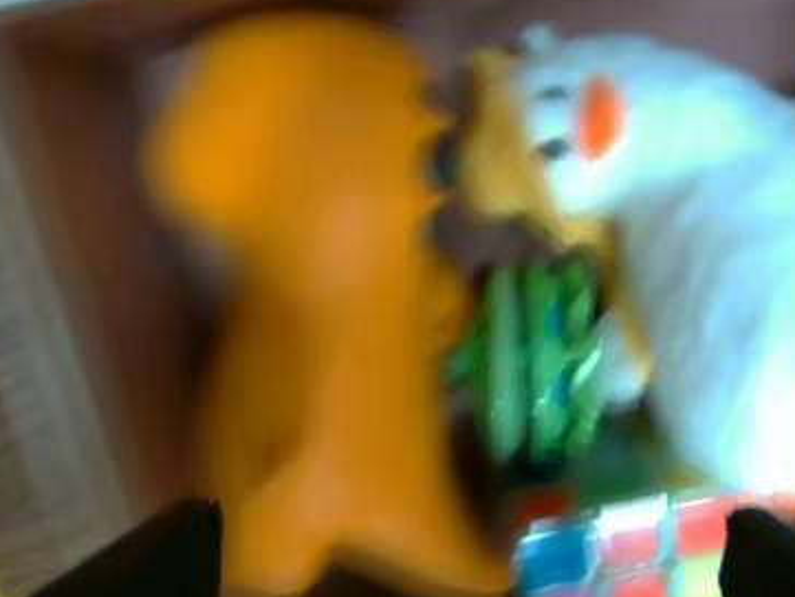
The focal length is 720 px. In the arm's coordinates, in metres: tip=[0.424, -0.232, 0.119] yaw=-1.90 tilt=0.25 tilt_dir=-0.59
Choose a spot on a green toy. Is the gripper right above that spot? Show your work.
Green toy: at (525, 355)
Going straight down, the gripper lands at: (450, 335)
Gap right in the picture ≈ 0.018 m
Gap up in the picture ≈ -0.002 m
Picture right, in the arm's axes = (cos(yaw), sin(yaw)) = (cos(-1.90), sin(-1.90)) = (-0.323, -0.946)
Picture up, in the arm's axes = (-sin(yaw), cos(yaw)) = (0.946, -0.323)
Move = gap right · picture right + gap up · picture up = 0.018 · (-0.323, -0.946) + (-0.002) · (0.946, -0.323) = (-0.008, -0.016) m
New position = tip + move = (0.424, -0.232) + (-0.008, -0.016) = (0.416, -0.248) m
Distance to move = √((-0.008)² + (-0.016)²) = 0.018 m
Lined up (within 0.02 m)? 0.018 < 0.02, so yes
